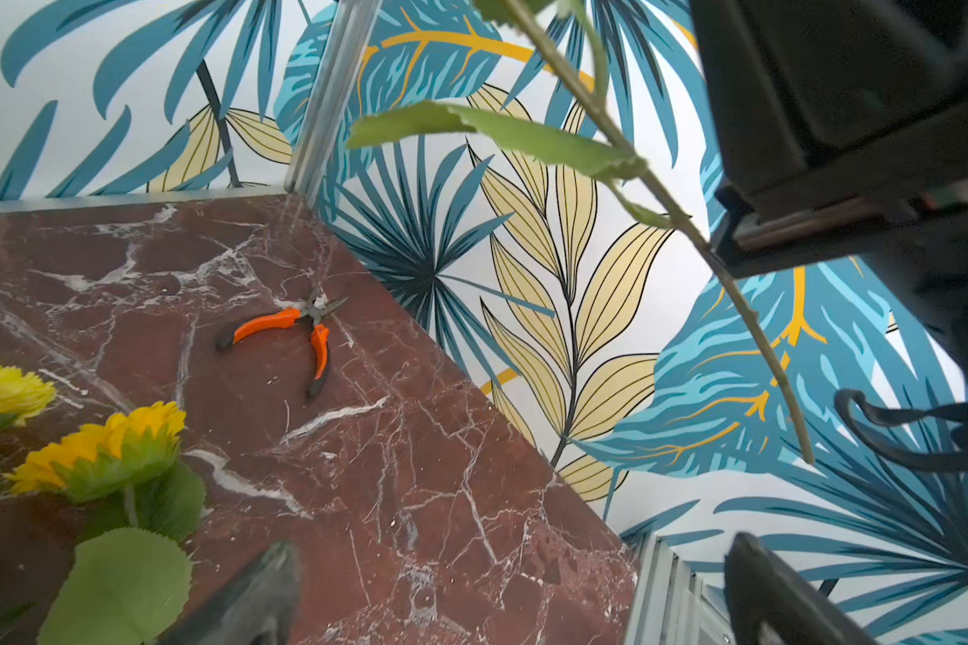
In this wrist-cam shot, is the big green leaf at 121,599 on the left or the right side of the fingers? Format: JSON
Answer:
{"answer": "left"}
Along the gripper's pointing direction, how far is the fingertip plane from the big green leaf at 121,599 (millimetres)? Format: JSON
Answer:
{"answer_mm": 94}
